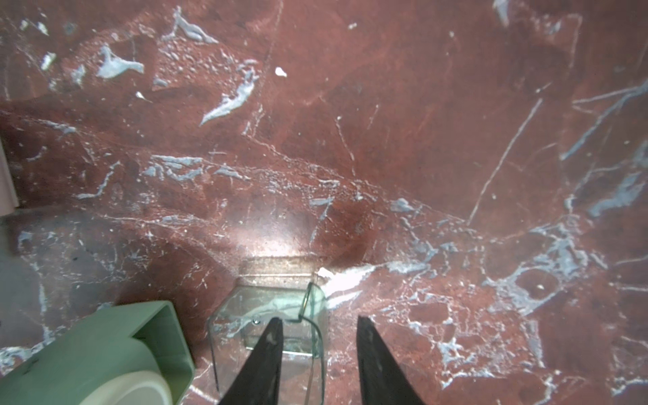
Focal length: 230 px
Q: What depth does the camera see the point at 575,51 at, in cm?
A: Looks like 9.7 cm.
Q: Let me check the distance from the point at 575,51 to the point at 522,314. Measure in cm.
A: Estimated: 12.1 cm.
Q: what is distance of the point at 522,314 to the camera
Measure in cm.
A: Somewhere near 12.5 cm.
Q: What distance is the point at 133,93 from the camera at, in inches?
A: It's about 4.7 in away.
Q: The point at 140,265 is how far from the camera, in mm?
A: Its depth is about 141 mm.
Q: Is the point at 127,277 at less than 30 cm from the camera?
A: Yes.
